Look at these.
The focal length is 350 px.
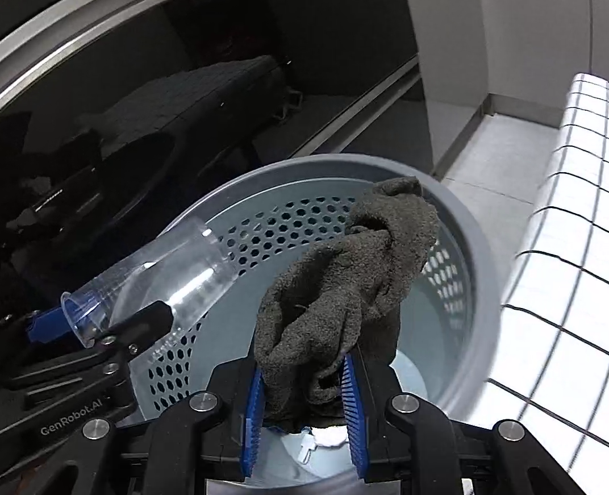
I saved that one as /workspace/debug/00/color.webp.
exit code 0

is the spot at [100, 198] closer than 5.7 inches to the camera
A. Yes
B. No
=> B.
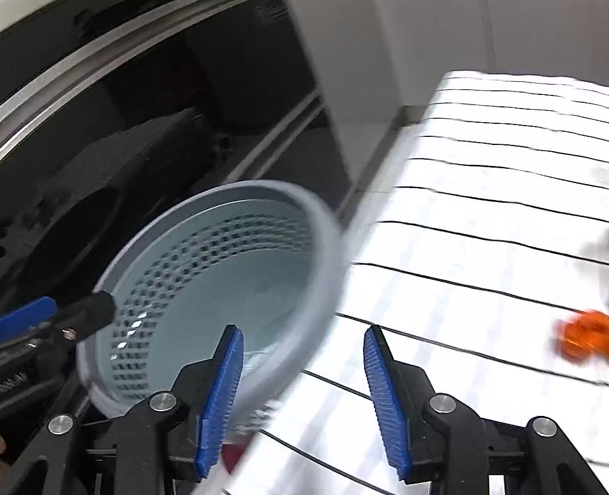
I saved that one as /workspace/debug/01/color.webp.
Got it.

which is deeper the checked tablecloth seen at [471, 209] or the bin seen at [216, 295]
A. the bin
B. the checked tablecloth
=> A.
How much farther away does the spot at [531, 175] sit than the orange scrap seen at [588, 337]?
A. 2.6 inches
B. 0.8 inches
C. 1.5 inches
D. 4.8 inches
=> D.
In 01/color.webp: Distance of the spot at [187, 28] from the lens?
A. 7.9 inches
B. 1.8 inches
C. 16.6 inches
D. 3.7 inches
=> C.
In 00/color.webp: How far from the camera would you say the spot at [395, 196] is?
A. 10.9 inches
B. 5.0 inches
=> B.
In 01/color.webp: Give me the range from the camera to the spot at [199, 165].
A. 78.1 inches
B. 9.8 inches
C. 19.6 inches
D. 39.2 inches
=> C.
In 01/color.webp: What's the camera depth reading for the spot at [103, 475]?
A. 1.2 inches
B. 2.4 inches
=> B.
